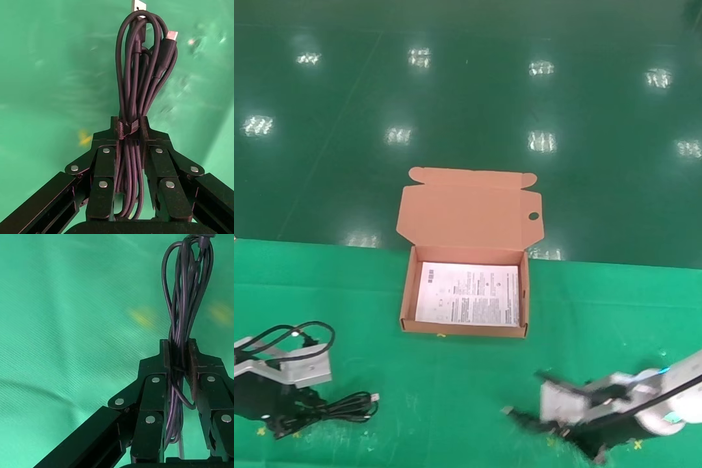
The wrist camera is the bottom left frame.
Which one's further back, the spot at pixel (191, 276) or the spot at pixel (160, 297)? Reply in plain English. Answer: Of the spot at pixel (191, 276) and the spot at pixel (160, 297), the camera is farther from the spot at pixel (160, 297).
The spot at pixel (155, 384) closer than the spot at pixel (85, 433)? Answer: No
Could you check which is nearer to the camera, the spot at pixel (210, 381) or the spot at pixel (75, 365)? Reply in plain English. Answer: Between the spot at pixel (75, 365) and the spot at pixel (210, 381), the nearer to the camera turns out to be the spot at pixel (210, 381).
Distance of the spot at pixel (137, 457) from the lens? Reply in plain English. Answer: Measured from the camera, the spot at pixel (137, 457) is 74 mm away.
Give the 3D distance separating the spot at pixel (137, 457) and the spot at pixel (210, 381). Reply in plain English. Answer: The spot at pixel (137, 457) and the spot at pixel (210, 381) are 50 mm apart.
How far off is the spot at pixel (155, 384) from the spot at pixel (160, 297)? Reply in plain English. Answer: The vector from the spot at pixel (160, 297) to the spot at pixel (155, 384) has a length of 85 mm.
